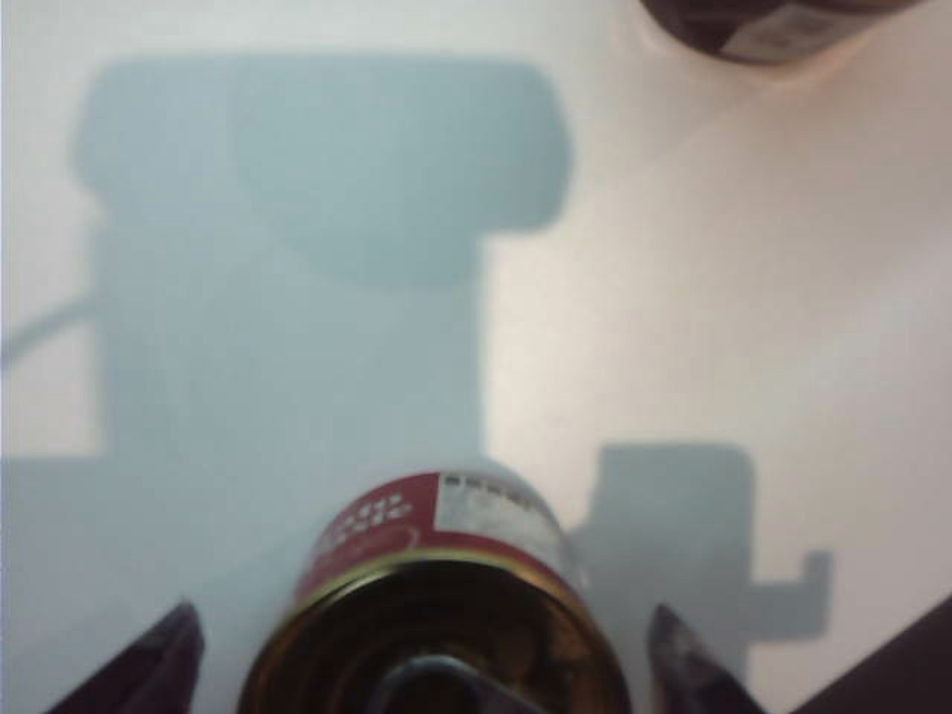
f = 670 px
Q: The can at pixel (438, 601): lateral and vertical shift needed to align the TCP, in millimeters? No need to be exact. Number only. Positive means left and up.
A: [-3, +8]
